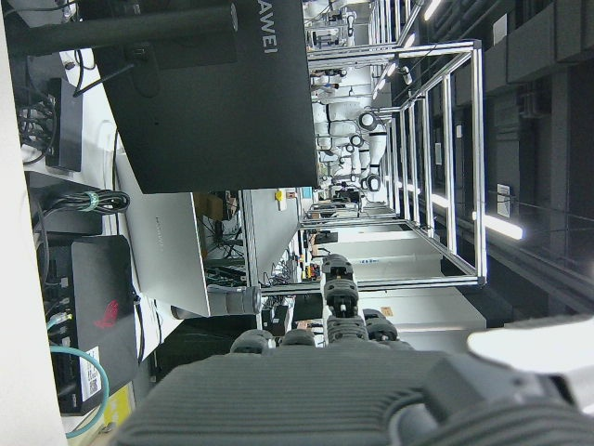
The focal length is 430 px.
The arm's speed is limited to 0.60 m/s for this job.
So how far away from us is the monitor near (213, 92) in this picture? (in centimeters) Answer in JSON.
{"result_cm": 64.5}
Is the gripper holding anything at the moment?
Nothing that can be seen.
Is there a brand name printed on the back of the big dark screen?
Yes, there is.
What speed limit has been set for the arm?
The arm's speed limit is 0.60 m/s.
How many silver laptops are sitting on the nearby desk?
There is one silver laptop.
